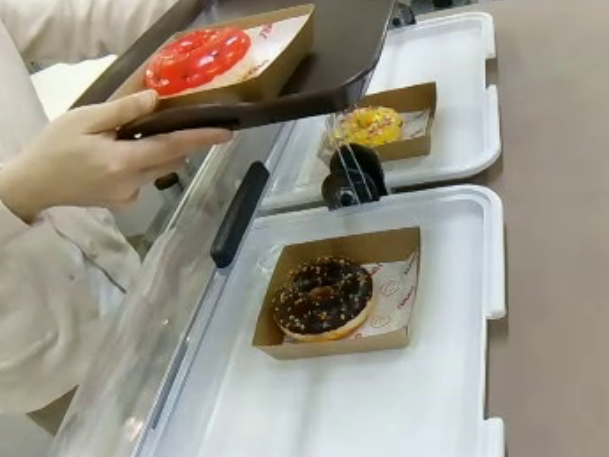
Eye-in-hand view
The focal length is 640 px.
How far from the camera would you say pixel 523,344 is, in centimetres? 48.1
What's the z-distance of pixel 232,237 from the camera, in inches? 15.0
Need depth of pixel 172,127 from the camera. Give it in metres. 0.455
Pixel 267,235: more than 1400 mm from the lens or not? no
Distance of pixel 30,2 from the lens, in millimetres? 738
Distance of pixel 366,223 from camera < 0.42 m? no
